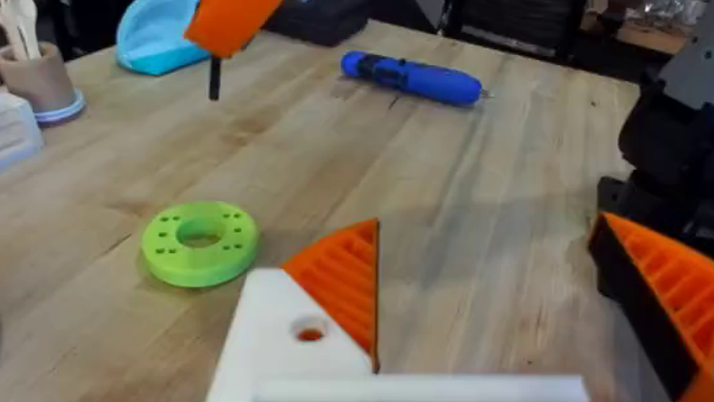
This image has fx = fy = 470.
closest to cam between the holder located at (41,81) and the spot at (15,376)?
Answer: The spot at (15,376).
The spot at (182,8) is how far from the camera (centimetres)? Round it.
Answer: 67 centimetres.
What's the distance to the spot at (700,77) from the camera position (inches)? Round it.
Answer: 14 inches.
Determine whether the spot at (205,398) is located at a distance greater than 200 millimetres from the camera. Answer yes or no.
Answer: Yes.
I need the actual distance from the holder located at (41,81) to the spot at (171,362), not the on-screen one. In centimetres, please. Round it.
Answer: 36 centimetres.
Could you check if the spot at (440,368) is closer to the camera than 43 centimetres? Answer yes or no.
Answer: Yes.
